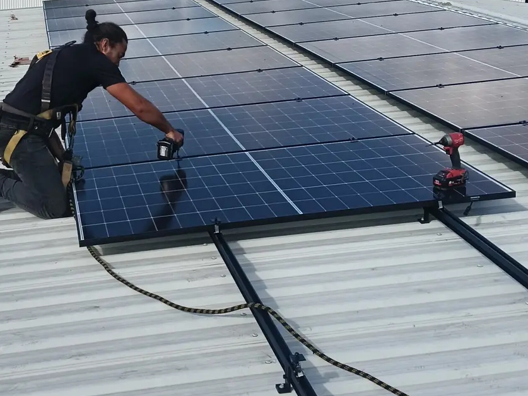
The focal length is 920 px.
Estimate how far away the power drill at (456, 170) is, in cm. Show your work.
Edge pixels: (455, 131), (460, 194)
Physical size: about 28.4 cm
Apparent size = sqrt((460 - 455)^2 + (194 - 131)^2) = 63 px
Depth = focal length * physical size / apparent size = 920 * 28.4 / 63 = 414.7 cm
